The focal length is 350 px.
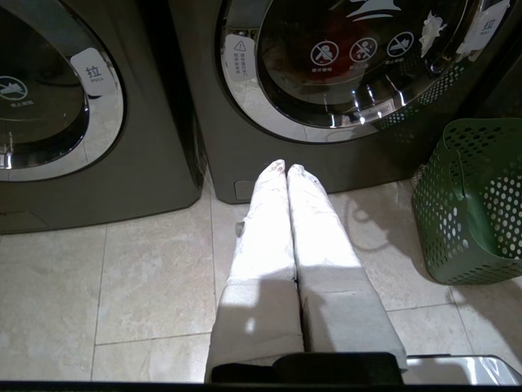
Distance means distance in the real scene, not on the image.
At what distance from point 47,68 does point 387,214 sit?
957 mm

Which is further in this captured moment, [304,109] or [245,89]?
[304,109]

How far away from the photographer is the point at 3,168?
0.78 m

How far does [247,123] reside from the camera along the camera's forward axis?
81.3cm

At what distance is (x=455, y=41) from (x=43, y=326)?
121.3cm

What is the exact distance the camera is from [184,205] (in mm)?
1123

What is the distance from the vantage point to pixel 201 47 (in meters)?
0.63

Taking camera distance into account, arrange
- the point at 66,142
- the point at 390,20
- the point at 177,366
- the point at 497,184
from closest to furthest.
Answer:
the point at 390,20
the point at 66,142
the point at 177,366
the point at 497,184

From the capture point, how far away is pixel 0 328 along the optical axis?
38.20 inches

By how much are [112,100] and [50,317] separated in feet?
2.21

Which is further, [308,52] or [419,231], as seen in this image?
[419,231]

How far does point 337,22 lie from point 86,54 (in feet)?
1.43

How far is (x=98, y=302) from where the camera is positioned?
100.4 centimetres

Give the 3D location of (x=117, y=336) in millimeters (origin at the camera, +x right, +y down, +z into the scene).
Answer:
(-393, 380, 957)

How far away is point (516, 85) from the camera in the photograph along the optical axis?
836mm

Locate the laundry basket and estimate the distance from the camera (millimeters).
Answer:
(503, 201), 1025 millimeters

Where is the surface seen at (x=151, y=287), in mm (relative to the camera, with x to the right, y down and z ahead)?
(-322, 263, 1024)

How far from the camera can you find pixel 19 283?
1.03 meters
